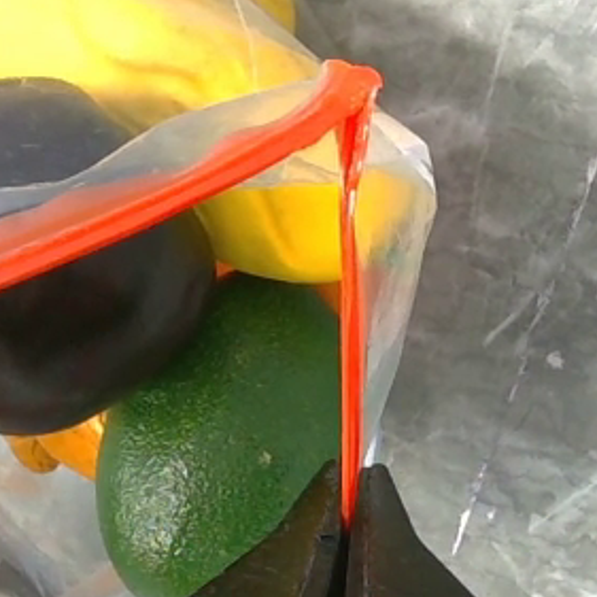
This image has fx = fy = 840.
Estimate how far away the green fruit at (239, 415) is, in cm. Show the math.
Real size ~ 7.0 cm
Endpoints: (111, 559), (331, 313)
Apparent size = sqrt((331 - 111)**2 + (559 - 313)**2) = 330 px
Depth = focal length * real size / apparent size = 840 * 7.0 / 330 = 17.8 cm
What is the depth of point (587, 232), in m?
0.23
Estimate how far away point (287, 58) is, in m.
0.16
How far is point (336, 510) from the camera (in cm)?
11.7
